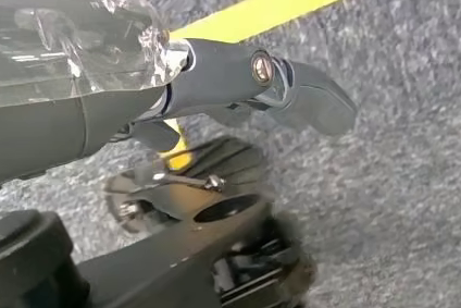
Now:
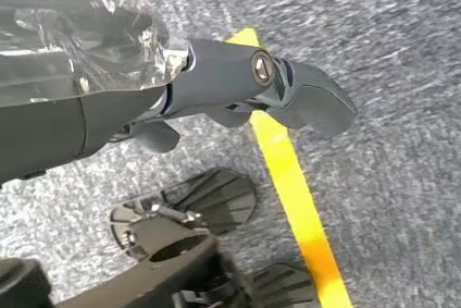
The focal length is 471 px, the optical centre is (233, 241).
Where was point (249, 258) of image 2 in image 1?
hidden
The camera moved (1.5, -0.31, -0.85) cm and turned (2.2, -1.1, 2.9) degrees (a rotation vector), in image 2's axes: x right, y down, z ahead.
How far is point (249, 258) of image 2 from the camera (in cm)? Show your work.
Match in image 1: hidden, so can't triangulate
Depth by eye ≈ 51.8 cm
